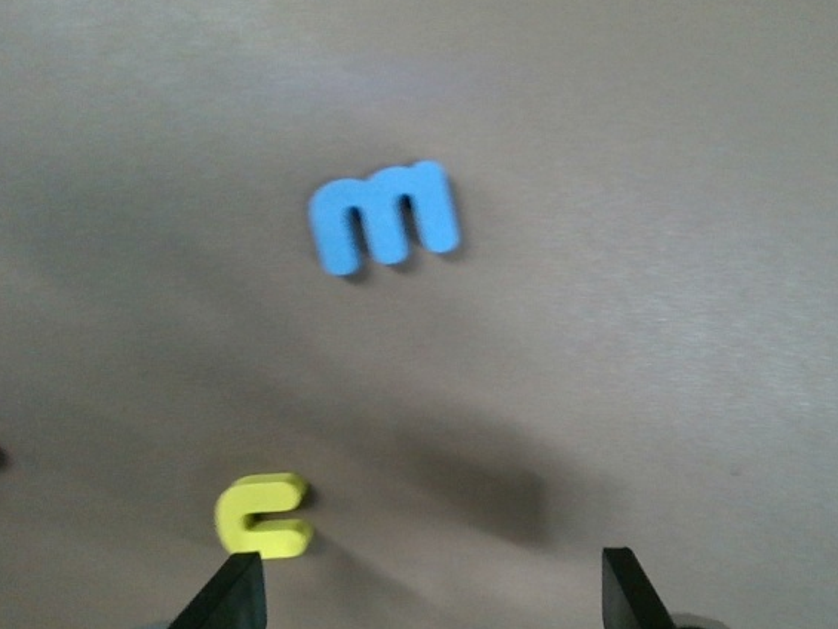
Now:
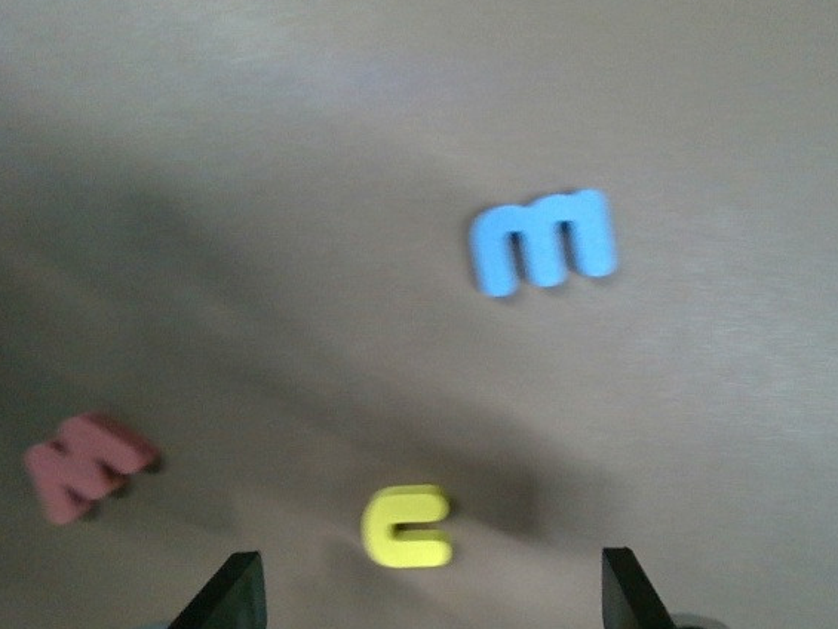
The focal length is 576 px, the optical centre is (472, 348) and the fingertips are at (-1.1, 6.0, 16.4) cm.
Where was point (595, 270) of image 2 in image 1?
[439, 246]
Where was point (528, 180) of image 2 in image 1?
[368, 153]
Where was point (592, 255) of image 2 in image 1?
[435, 230]
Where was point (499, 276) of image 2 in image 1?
[340, 254]
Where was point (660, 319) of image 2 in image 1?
[514, 296]
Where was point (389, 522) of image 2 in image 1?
[243, 512]
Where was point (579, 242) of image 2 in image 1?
[421, 217]
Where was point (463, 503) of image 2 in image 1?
[332, 493]
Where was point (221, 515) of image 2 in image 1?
[70, 511]
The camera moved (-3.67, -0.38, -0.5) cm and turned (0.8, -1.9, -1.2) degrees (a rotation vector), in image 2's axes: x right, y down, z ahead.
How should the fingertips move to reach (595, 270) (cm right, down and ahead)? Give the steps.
In image 1: (439, 246)
Lens distortion: small
With the camera's turn undone = (439, 246) rotated by (-0.8, 1.9, 1.2) degrees = (460, 254)
Disparity in x = 460 - 595 = -135 px
Pixels from centre = 460 - 472 = -12 px
Depth = (focal length * move right - pixels from centre * move ahead) / disparity = (576 * (-3.67) - (-12) * (-0.5)) / (-135) = (-2113.92 - 6) / (-135) = -2119.92 / (-135) = 15.7 cm
Right of the camera = (x - centre x) * depth / focal length = (595 - 472) * 15.7 / 576 = 3.4 cm
Down from the camera = (y - centre y) * depth / focal length = (270 - 348) * 15.7 / 576 = -2.1 cm
From the fingertips = (right, down, depth) - fingertips = (3.4, -2.1, 15.7) - (-1.1, 6.0, 16.4) = (4.5, -8.1, -0.7) cm
Would the fingertips close on that exact spot? no
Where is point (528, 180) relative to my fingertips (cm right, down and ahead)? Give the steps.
In image 1: (368, 153)
Lens distortion: small
With the camera's turn undone = (368, 153) rotated by (-0.8, 1.9, 1.2) degrees = (392, 161)
Disparity in x = 392 - 528 = -136 px
Pixels from centre = 392 - 472 = -80 px
Depth = (focal length * move right - pixels from centre * move ahead) / disparity = (576 * (-3.67) - (-80) * (-0.5)) / (-136) = (-2113.92 - 40) / (-136) = -2153.92 / (-136) = 15.8 cm
Right of the camera = (x - centre x) * depth / focal length = (528 - 472) * 15.8 / 576 = 1.5 cm
Down from the camera = (y - centre y) * depth / focal length = (180 - 348) * 15.8 / 576 = -4.6 cm
From the fingertips = (right, down, depth) - fingertips = (1.5, -4.6, 15.8) - (-1.1, 6.0, 16.4) = (2.6, -10.6, -0.6) cm
Would the fingertips close on that exact spot? no
